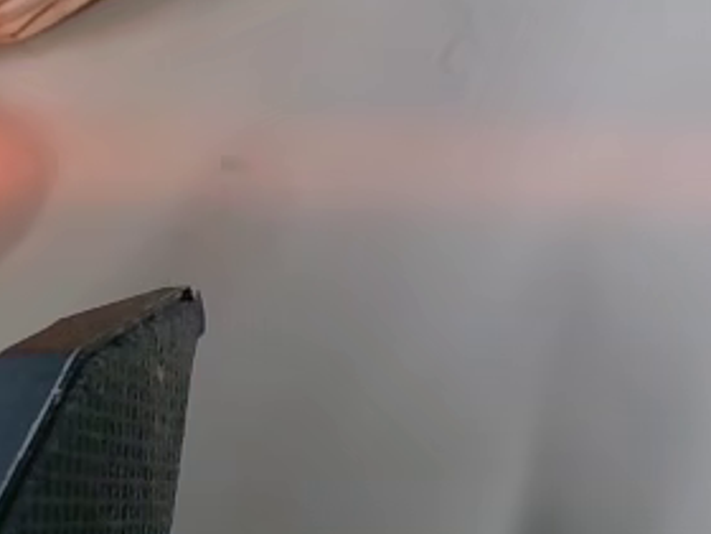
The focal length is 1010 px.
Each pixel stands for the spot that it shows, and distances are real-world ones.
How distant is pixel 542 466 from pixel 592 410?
1.3cm

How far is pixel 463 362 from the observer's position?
0.571 feet

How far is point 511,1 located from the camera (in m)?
0.23

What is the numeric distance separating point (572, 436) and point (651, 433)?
0.51 inches

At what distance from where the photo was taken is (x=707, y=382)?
0.16 m

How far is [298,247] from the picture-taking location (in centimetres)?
19.5

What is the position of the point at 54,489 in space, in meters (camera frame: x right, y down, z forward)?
(-0.020, 0.015, 0.069)

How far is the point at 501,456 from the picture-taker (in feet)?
0.53

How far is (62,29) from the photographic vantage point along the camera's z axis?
0.810ft

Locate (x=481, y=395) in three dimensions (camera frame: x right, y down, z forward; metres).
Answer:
(0.022, 0.022, 0.169)

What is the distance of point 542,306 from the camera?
0.18m

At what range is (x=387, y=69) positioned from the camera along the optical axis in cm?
22.4

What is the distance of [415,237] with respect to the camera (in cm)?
19.4

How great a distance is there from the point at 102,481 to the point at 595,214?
5.36 inches

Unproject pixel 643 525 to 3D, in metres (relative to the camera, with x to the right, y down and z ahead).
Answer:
(0.045, 0.040, 0.151)
